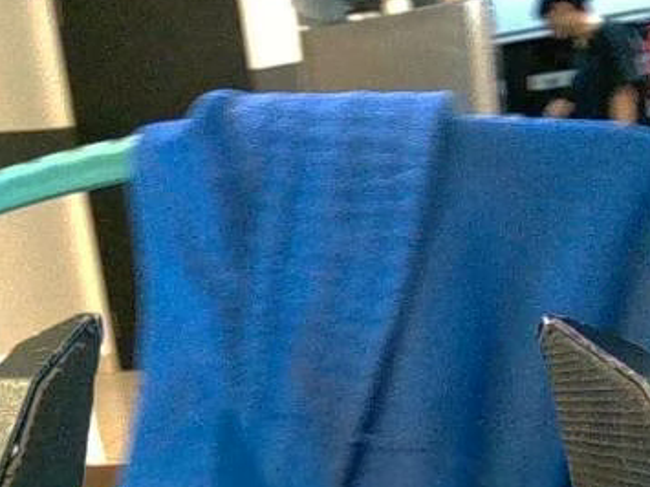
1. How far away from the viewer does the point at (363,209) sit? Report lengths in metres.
0.128 m.
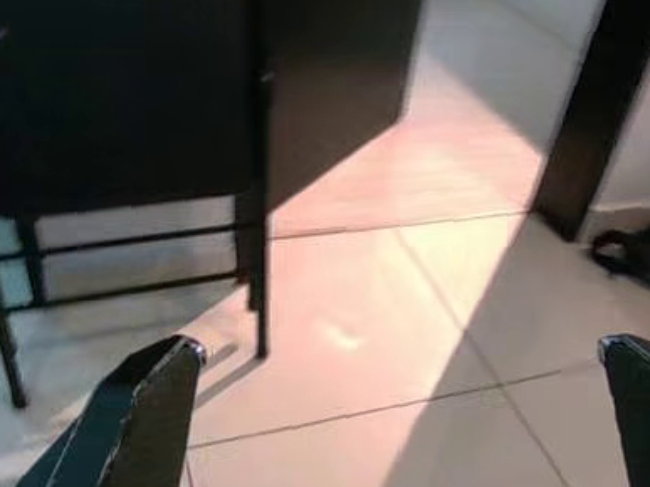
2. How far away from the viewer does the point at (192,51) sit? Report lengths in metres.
0.826 m.
